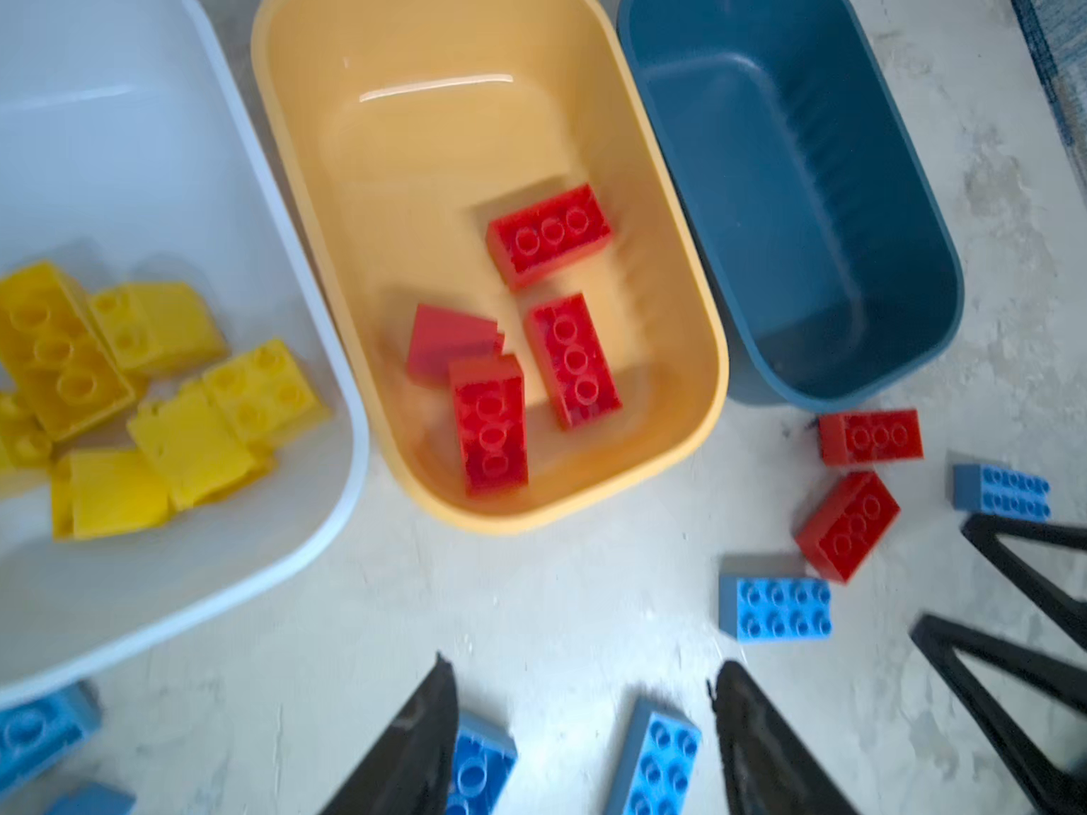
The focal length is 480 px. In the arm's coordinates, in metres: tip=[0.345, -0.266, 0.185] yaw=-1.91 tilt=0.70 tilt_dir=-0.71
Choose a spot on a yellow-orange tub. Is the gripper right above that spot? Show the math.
Yellow-orange tub: pixel (387, 146)
Where the gripper would land: (504, 571)
Gap right in the image ≈ -0.067 m
Gap up in the image ≈ 0.208 m
Image right, in the arm's axes = (cos(yaw), sin(yaw)) = (cos(-1.91), sin(-1.91)) = (-0.333, -0.943)
Image up, in the arm's axes = (-sin(yaw), cos(yaw)) = (0.943, -0.333)
Move = gap right * image right + gap up * image up = -0.067 * (-0.333, -0.943) + 0.208 * (0.943, -0.333) = (0.218, -0.006) m
Target = tip + move = (0.345, -0.266) + (0.218, -0.006) = (0.563, -0.272) m
Distance to move = sqrt(0.218^2 + (-0.006)^2) = 0.218 m
Lined up (within 0.02 m)? 0.218 >= 0.02, so no
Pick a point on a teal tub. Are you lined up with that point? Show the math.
Teal tub: pixel (780, 221)
Where the gripper would land: (504, 571)
Gap right in the image ≈ 0.179 m
Gap up in the image ≈ 0.208 m
Image right, in the arm's axes = (cos(yaw), sin(yaw)) = (cos(-1.91), sin(-1.91)) = (-0.333, -0.943)
Image up, in the arm's axes = (-sin(yaw), cos(yaw)) = (0.943, -0.333)
Move = gap right * image right + gap up * image up = 0.179 * (-0.333, -0.943) + 0.208 * (0.943, -0.333) = (0.137, -0.238) m
Target = tip + move = (0.345, -0.266) + (0.137, -0.238) = (0.482, -0.504) m
Distance to move = sqrt(0.137^2 + (-0.238)^2) = 0.275 m
Lined up (within 0.02 m)? 0.275 >= 0.02, so no
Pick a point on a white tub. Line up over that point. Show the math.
White tub: pixel (79, 111)
Where the gripper would land: (504, 571)
Gap right in the image ≈ -0.199 m
Gap up in the image ≈ 0.201 m
Image right, in the arm's axes = (cos(yaw), sin(yaw)) = (cos(-1.91), sin(-1.91)) = (-0.333, -0.943)
Image up, in the arm's axes = (-sin(yaw), cos(yaw)) = (0.943, -0.333)
Move = gap right * image right + gap up * image up = -0.199 * (-0.333, -0.943) + 0.201 * (0.943, -0.333) = (0.256, 0.121) m
Target = tip + move = (0.345, -0.266) + (0.256, 0.121) = (0.601, -0.145) m
Distance to move = sqrt(0.256^2 + 0.121^2) = 0.283 m
Lined up to begin with (within 0.02 m)? 0.283 >= 0.02, so no
